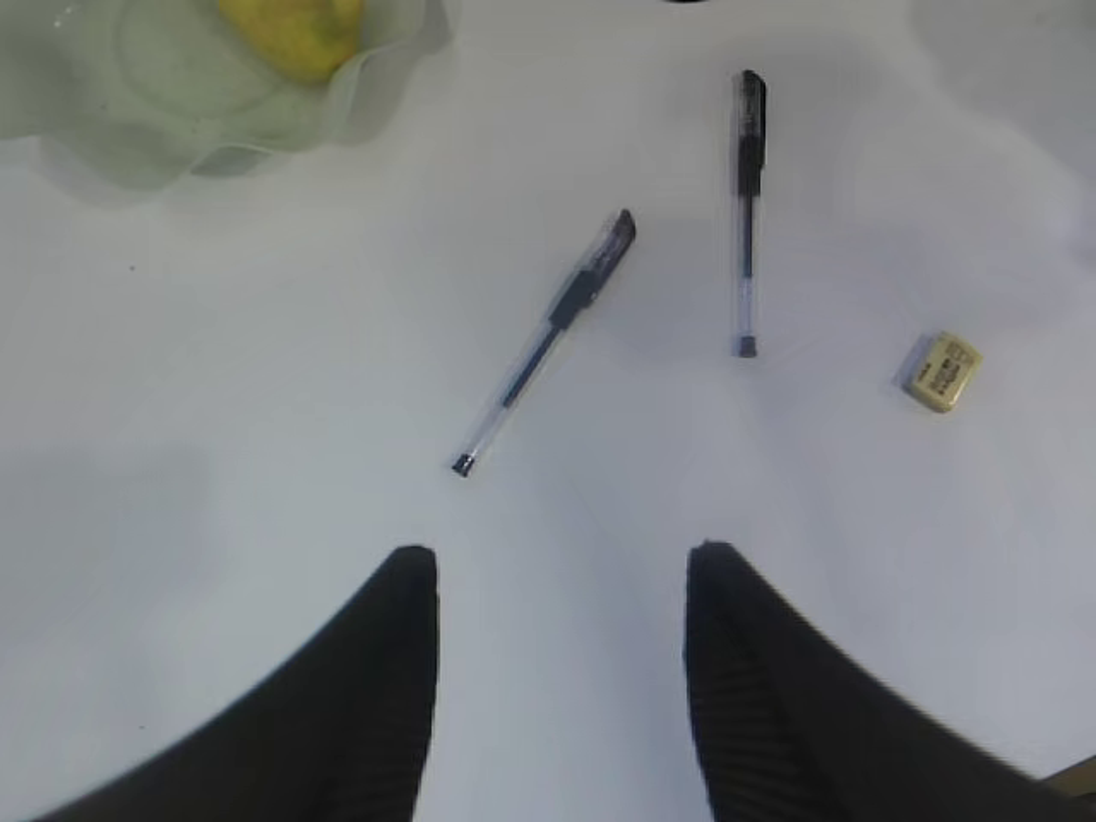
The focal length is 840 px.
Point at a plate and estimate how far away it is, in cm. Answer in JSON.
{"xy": [103, 120], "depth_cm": 40.6}
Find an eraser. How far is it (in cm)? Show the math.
Pixel: (941, 370)
Opposite edges: (924, 405), (963, 340)
Size in pixels = sqrt((963 - 924)**2 + (405 - 340)**2) = 76 px
Physical size ~ 3.7 cm
Distance from the camera = focal length * physical size / size in pixels = 840 * 3.7 / 76 = 40.9 cm
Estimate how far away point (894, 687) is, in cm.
37.1
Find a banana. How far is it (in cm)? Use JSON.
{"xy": [295, 31], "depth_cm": 37.6}
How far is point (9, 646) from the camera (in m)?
0.35
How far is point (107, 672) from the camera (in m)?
0.35
